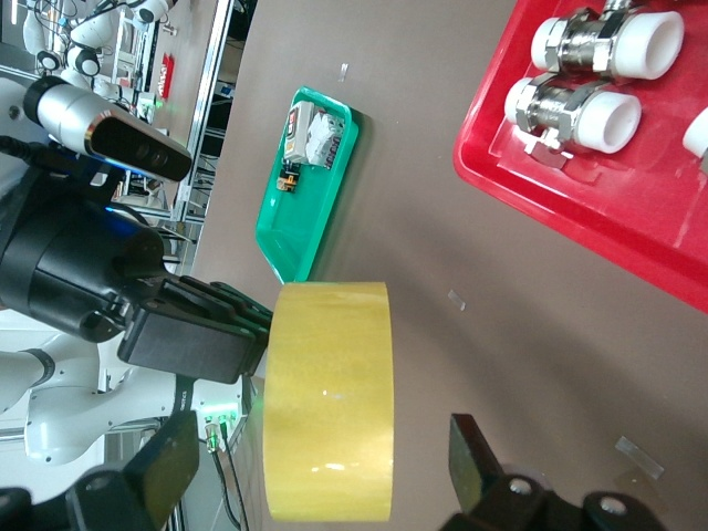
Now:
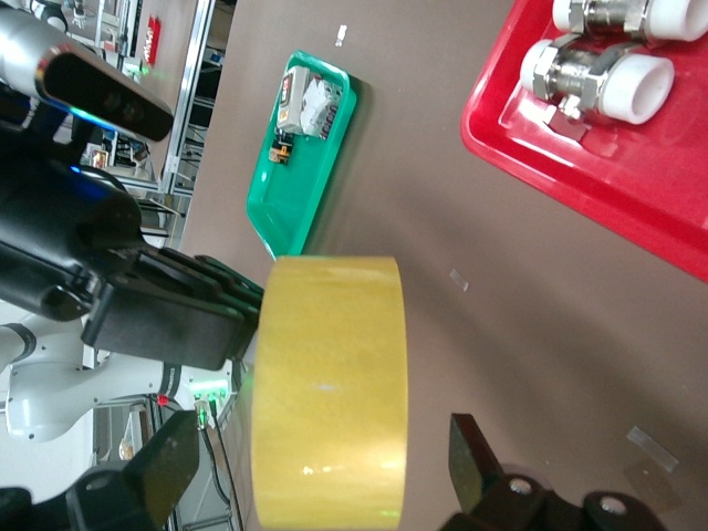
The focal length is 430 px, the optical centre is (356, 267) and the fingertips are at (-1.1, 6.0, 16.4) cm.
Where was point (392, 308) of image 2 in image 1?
[380, 325]
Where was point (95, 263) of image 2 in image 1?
[127, 291]
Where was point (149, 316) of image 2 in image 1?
[175, 336]
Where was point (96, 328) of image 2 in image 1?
[131, 346]
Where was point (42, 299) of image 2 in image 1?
[81, 322]
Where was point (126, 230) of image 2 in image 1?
[152, 261]
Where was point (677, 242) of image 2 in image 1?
[652, 261]
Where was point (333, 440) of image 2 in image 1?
[331, 438]
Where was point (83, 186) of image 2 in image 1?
[116, 223]
